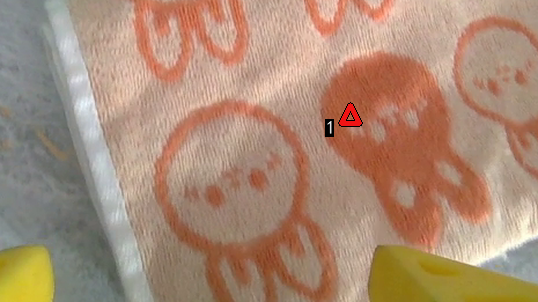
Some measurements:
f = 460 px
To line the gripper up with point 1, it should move 1.8 in to the right and 0.1 in up.
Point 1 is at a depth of 6.0 in.
